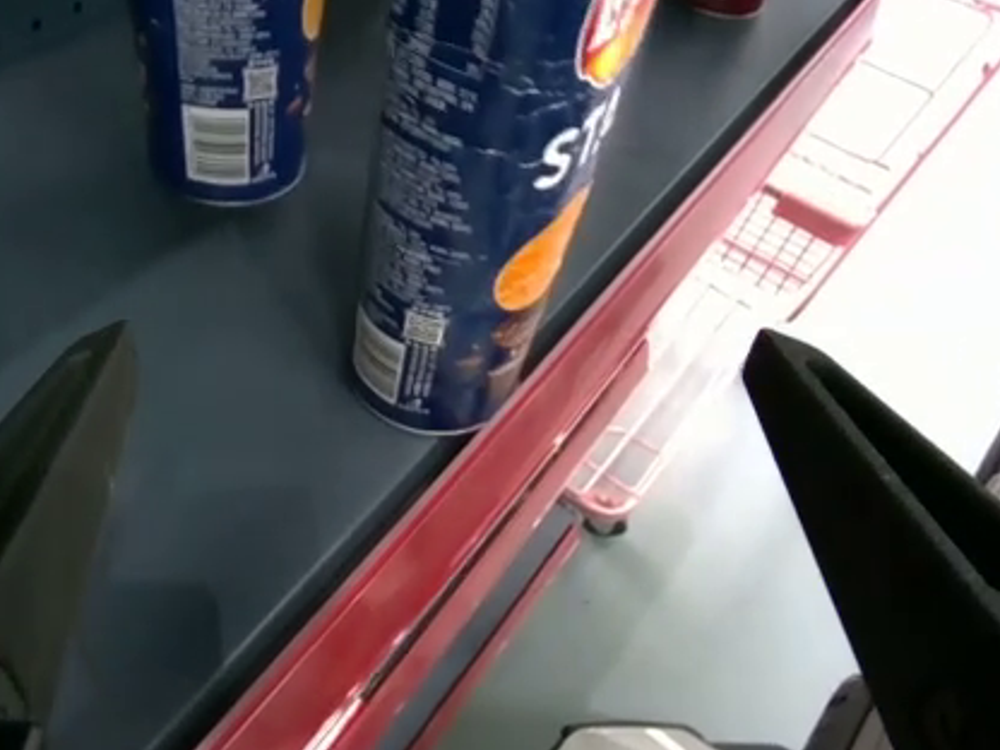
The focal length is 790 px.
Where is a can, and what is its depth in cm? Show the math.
Position in the image: (227, 13)
Opposite edges: (143, 74), (313, 74)
Apparent size = 313 - 143 = 170 px
Real size ≈ 6.8 cm
Depth = focal length * real size / apparent size = 790 * 6.8 / 170 = 31.6 cm
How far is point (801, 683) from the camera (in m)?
1.246
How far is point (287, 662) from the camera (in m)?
0.236
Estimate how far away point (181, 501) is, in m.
0.265
